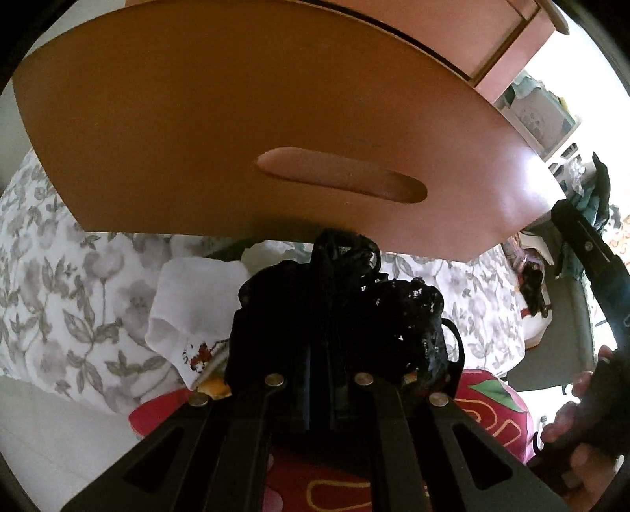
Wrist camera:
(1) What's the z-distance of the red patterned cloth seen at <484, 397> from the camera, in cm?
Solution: 11.5
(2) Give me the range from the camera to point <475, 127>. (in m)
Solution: 0.082
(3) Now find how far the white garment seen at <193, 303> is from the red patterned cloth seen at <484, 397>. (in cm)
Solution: 21.5
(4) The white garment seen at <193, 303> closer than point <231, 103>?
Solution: nope
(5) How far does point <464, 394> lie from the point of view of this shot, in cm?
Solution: 12.0
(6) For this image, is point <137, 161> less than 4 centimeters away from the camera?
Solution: nope
